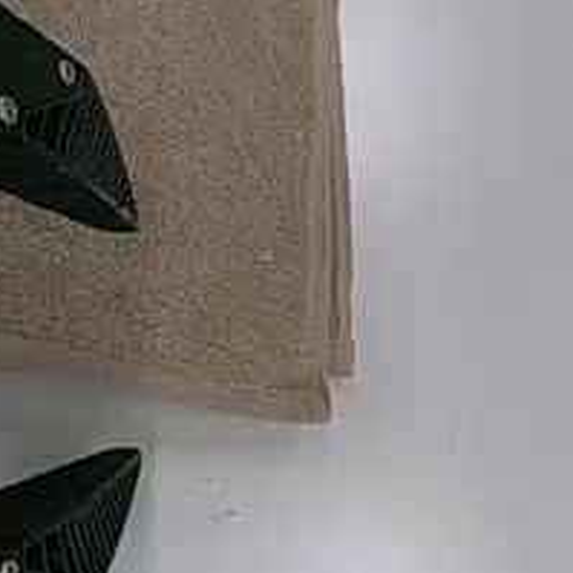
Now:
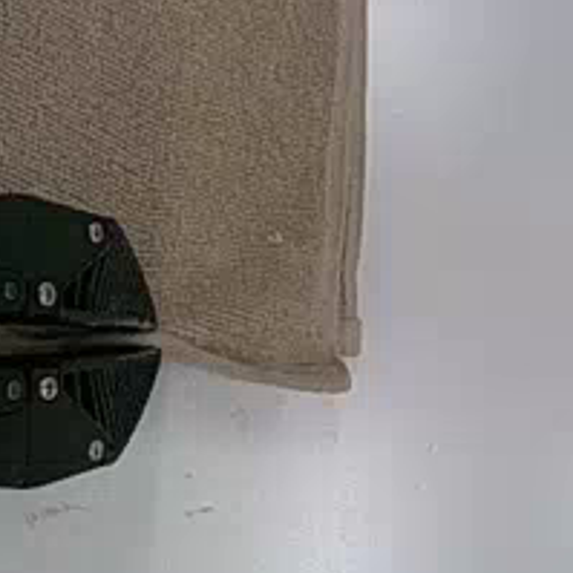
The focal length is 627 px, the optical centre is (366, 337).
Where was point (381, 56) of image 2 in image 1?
[359, 84]
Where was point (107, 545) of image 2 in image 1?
[130, 556]
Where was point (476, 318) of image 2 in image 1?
[482, 322]
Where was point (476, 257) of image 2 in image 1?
[474, 264]
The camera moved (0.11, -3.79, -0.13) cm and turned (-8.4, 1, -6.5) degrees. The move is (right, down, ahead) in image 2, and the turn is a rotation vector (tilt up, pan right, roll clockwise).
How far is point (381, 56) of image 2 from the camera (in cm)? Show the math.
Same point in image 1: (359, 84)
Lens distortion: small
Without the rotation = (359, 84) rotated by (8.4, -1, 6.5) degrees = (383, -30)
Disparity in y = -30 − 56 = -86 px
Pixels from centre = -30 − 337 = -367 px
Depth = (focal length × move down − pixels from centre × move ahead) / disparity = (627 × (-3.79) − (-367) × (-0.13)) / (-86) = (-2376.33 − 47.71) / (-86) = -2424.04 / (-86) = 28.2 cm
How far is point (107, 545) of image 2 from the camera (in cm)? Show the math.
Same point in image 1: (130, 556)
Lens distortion: small
Without the rotation = (130, 556) rotated by (8.4, -1, 6.5) degrees = (109, 431)
Disparity in y = 431 − 545 = -114 px
Pixels from centre = 431 − 337 = 94 px
Depth = (focal length × move down − pixels from centre × move ahead) / disparity = (627 × (-3.79) − 94 × (-0.13)) / (-114) = (-2376.33 − (-12.22)) / (-114) = -2364.11 / (-114) = 20.7 cm
